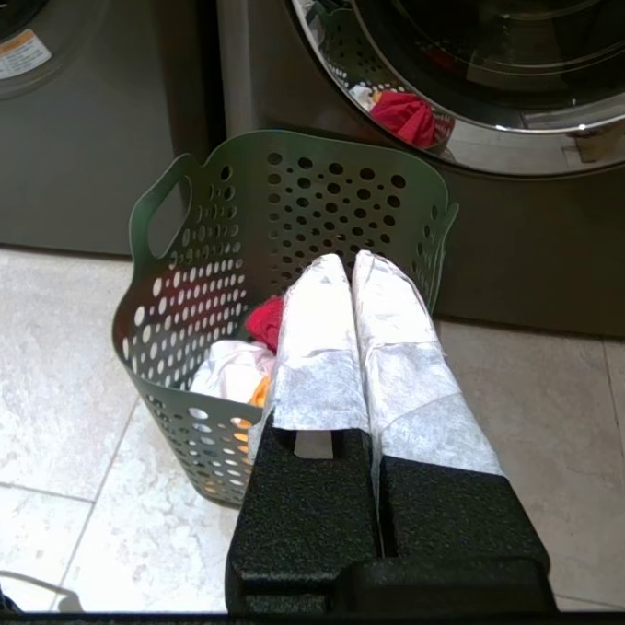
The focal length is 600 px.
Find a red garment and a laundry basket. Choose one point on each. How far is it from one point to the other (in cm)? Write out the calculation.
Red garment: at (402, 112), depth ≈ 67.2 cm
Laundry basket: at (300, 198), depth ≈ 78.2 cm
Difference in the image plane ≈ 13.9 cm
Depth difference = 78.2 - 67.2 = 11.0 cm
Total distance = √(difference in the image plane² + depth difference²) = √(13.9² + 11.0²) = 17.7 cm
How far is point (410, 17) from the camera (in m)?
0.612
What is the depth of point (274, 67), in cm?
68.0
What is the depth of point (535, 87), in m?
0.652
